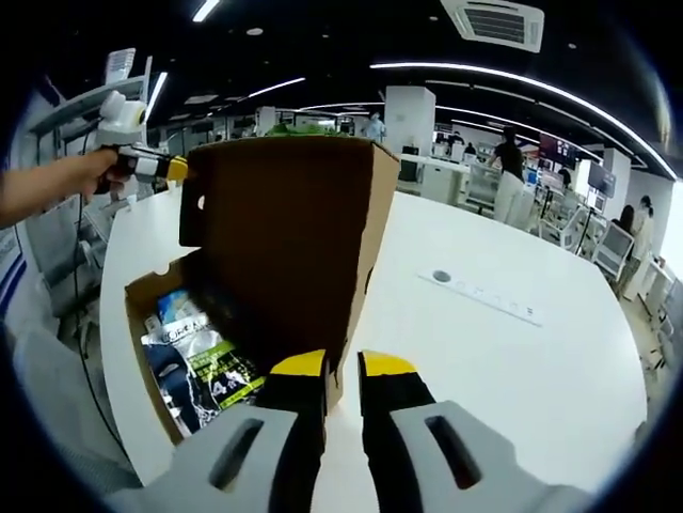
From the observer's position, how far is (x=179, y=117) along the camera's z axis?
163.95 inches

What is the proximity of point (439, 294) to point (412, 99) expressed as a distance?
223.25 inches

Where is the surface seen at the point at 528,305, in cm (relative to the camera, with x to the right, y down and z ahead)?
(38.7, 10.9, 34.0)

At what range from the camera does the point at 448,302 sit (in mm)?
362

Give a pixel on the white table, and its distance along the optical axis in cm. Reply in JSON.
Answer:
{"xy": [512, 363], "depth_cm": 23.3}

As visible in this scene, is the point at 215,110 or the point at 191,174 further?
the point at 215,110

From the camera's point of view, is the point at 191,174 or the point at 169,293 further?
the point at 169,293

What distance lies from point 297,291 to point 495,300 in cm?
37.9

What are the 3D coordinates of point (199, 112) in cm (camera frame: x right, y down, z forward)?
(-408.6, -398.3, 450.4)

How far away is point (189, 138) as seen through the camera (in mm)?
4624

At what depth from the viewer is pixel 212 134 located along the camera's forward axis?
5.039 metres

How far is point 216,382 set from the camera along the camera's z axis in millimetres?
157

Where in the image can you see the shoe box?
[148, 353]

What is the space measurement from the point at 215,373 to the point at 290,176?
19.8 centimetres

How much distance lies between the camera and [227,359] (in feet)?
0.610

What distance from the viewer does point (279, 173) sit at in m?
0.197

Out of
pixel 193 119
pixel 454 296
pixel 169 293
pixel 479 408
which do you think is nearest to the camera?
pixel 479 408

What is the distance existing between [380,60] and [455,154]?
105.37 inches

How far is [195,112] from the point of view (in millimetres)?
4439
